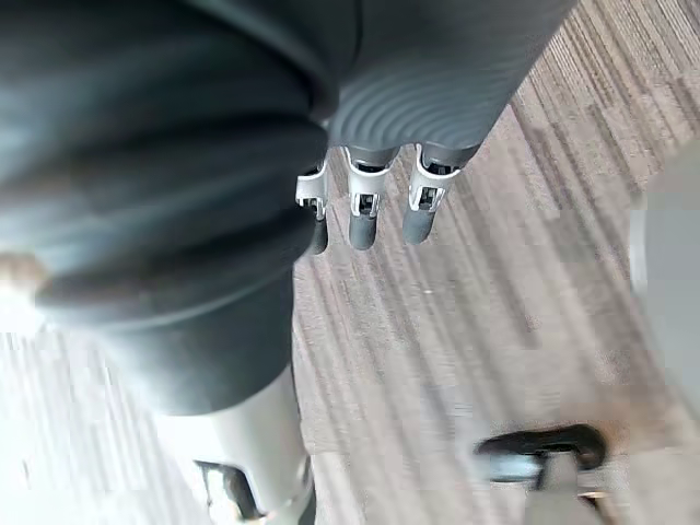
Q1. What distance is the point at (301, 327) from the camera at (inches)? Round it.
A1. 27

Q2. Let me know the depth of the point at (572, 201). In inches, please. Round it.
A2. 19

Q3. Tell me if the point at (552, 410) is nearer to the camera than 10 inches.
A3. No.

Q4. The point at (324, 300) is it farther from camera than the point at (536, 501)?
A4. Yes.

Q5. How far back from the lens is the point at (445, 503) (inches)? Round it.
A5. 22

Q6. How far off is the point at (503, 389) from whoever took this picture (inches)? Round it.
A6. 21

